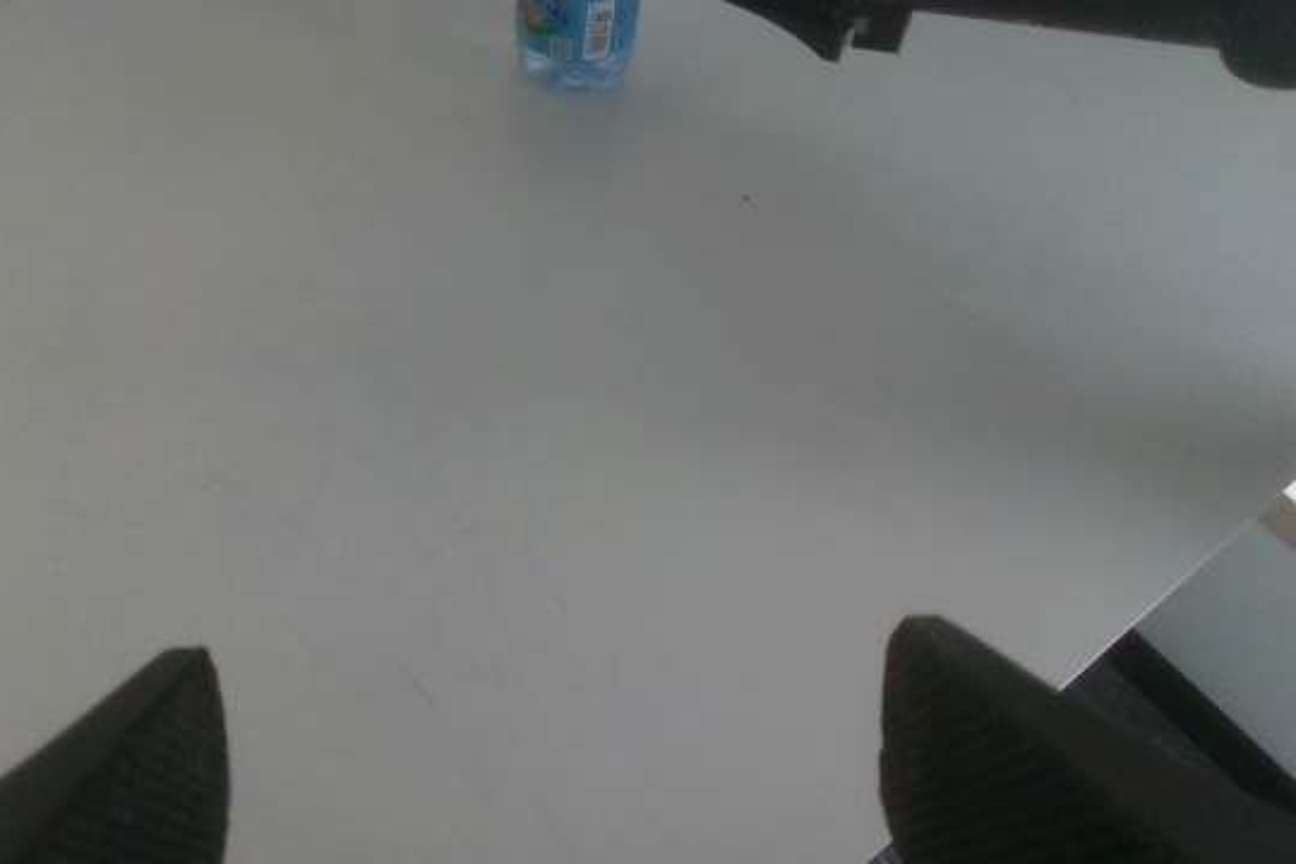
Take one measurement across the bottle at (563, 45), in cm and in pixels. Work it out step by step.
Physical span ≈ 5.8 cm
Opposite edges: (517, 45), (632, 45)
Apparent span = 632 − 517 = 115 px
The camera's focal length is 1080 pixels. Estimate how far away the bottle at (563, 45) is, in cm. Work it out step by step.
Distance from the camera = focal length × physical span ÷ apparent span = 1080 × 5.8 ÷ 115 = 54.5 cm
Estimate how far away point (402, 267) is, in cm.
50.1
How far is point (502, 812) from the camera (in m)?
0.363
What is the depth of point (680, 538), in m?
0.425
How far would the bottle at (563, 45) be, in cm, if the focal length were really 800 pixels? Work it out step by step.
Distance from the camera = focal length × physical span ÷ apparent span = 800 × 5.8 ÷ 115 = 40.3 cm
